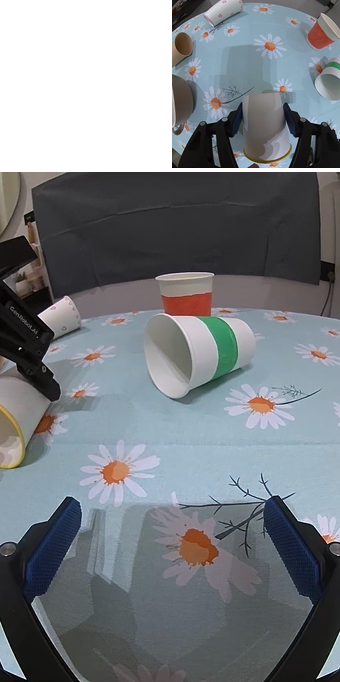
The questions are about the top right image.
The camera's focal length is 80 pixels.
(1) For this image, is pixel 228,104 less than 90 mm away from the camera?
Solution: no
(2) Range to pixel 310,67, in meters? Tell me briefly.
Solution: Pixel 310,67 is at a depth of 0.149 m.
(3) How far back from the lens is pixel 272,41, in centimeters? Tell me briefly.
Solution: Pixel 272,41 has a depth from the camera of 15.2 cm.
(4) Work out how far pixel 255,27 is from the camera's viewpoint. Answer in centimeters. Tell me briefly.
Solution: From the lens, pixel 255,27 is about 15.5 cm away.
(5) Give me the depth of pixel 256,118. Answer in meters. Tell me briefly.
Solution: The depth of pixel 256,118 is 0.090 m.
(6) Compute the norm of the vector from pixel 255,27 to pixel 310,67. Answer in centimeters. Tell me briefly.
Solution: Between pixel 255,27 and pixel 310,67, the distance is 16.0 cm.
